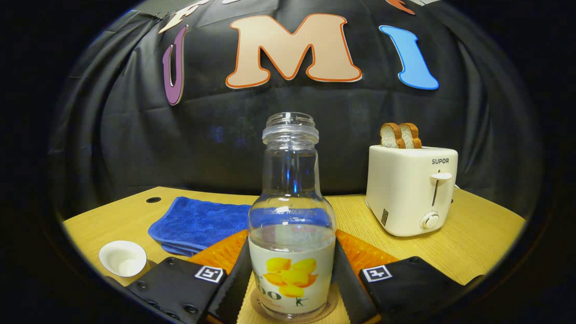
Depth reading at the point at (247, 242)? Give it in cm. Tell me briefly.
=> Looks like 10.4 centimeters.
Along the camera's viewing axis, how much farther is the point at (216, 43) than the point at (293, 251)? Give it in cm. Answer in a sentence.
=> The gap is 28.5 centimeters.
Which is closest to the camera between the point at (322, 157) and the point at (211, 203)? Answer in a sentence.
=> I'd say the point at (211, 203).
What distance separates the point at (337, 239) from the camera? Give it in cm. Tell me briefly.
=> Approximately 10.8 centimeters.
Depth of the point at (224, 46) from the viewer? Give it in cm. Tell me briefly.
=> 36.7 centimeters, roughly.
distance from the point at (247, 242) to the point at (211, 203)? Give it in cm. Tell me briefly.
=> Roughly 28.7 centimeters.
How far is the point at (337, 239) from the point at (293, 251)? Give it in cm. Answer in a sentence.
=> It comes to 4.4 centimeters.
